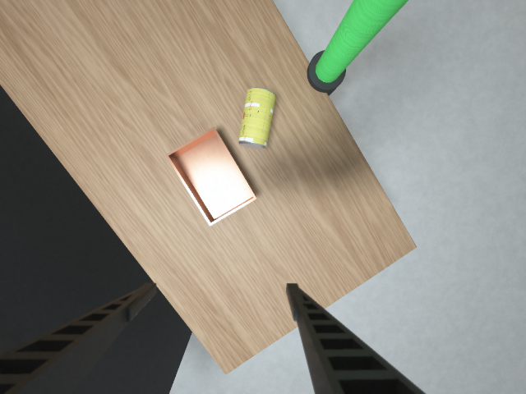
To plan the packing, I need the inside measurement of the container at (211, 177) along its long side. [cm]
about 17.4 centimeters

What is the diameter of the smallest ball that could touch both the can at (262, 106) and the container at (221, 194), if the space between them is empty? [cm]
about 2.9 centimeters

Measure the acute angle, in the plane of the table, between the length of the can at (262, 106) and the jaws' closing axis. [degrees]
about 80 deg

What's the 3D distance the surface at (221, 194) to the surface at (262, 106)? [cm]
about 22.5 centimeters

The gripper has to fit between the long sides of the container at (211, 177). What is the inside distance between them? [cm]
about 11.3 centimeters

